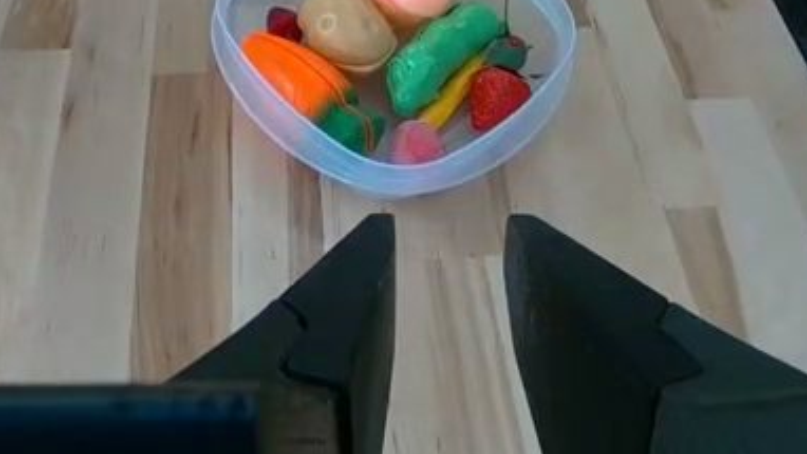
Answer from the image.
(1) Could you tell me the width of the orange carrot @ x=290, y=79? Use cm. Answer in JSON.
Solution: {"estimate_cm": 2.7}
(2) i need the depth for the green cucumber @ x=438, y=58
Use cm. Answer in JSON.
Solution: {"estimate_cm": 35.3}
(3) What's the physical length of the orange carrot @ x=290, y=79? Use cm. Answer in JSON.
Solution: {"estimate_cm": 6.0}
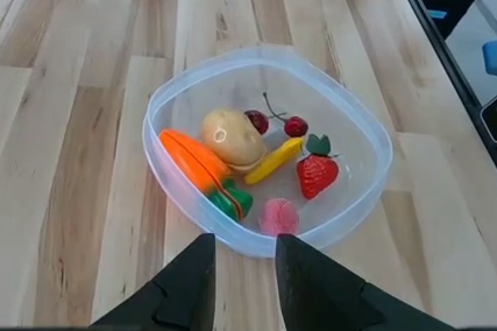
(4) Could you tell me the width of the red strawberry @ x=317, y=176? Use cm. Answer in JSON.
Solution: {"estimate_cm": 3.0}
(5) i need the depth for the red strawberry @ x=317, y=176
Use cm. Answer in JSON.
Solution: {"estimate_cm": 30.2}
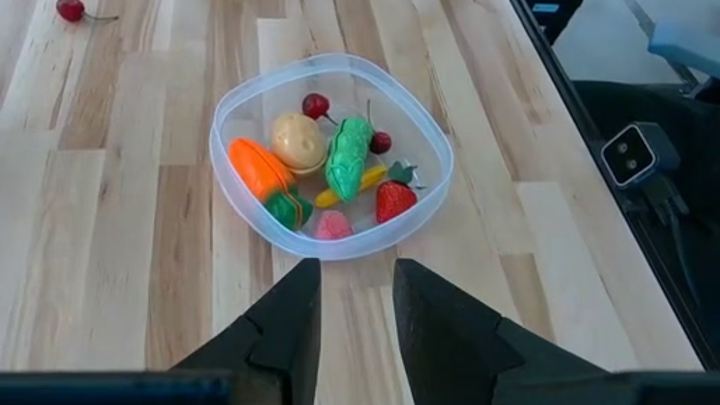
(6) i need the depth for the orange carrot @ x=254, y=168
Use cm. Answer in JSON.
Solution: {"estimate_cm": 33.5}
